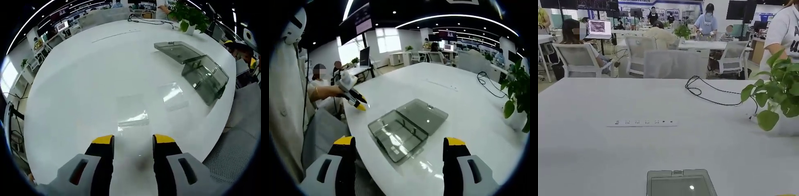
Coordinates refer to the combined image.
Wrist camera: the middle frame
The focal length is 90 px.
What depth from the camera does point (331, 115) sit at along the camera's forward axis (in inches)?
11.10

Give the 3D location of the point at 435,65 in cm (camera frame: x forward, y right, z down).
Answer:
(98.4, 46.2, -44.3)

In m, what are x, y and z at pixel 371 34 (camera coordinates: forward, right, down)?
(3.635, -1.563, -3.671)

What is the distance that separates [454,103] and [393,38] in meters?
5.528

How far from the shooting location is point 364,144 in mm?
252

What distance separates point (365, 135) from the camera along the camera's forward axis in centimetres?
28.7

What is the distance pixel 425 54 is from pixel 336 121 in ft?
12.222

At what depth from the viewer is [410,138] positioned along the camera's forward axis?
256 mm

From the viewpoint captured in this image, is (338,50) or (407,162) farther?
(338,50)

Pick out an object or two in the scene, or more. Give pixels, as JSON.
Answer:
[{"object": "open smoky-clear plastic box", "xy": [395, 133]}]

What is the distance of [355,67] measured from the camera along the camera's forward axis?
8.113 ft

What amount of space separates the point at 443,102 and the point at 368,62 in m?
0.805

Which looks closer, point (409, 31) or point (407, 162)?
point (407, 162)

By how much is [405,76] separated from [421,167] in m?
0.682

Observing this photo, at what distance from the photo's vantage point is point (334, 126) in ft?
0.857

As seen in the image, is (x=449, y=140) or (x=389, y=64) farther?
(x=389, y=64)

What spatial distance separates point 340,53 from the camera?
316.1 centimetres

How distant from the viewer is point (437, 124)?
0.832 ft
